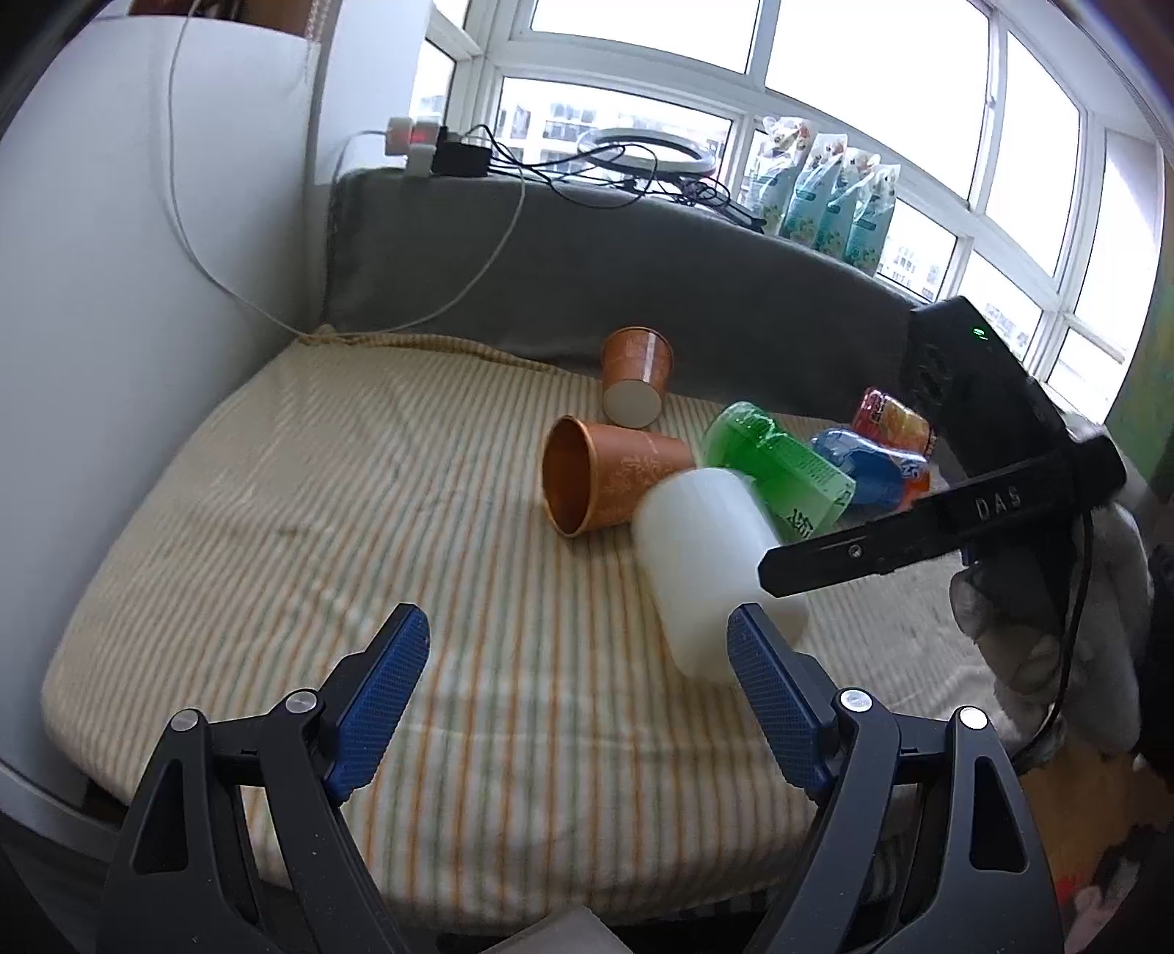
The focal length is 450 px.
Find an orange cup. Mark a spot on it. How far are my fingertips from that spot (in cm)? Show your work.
Where the fingertips would meet: at (578, 606), depth ≈ 13.1 cm
Orange cup: at (596, 468), depth ≈ 25.0 cm
Forward = object depth − fingertip depth = 25.0 − 13.1 = 11.9 cm
Right of the fingertips ≈ 1.0 cm
Down from the fingertips ≈ -4.6 cm
Total distance = √(forward² + right² + down²) = √(11.9² + 1.0² + (-4.6)²) = 12.8 cm
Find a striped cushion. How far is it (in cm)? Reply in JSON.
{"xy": [552, 770], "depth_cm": 16.9}
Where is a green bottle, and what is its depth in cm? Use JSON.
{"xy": [805, 492], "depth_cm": 29.2}
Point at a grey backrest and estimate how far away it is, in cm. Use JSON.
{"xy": [764, 319], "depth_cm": 48.7}
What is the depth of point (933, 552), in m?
0.112
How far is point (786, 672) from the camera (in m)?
0.083
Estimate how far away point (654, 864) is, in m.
0.139
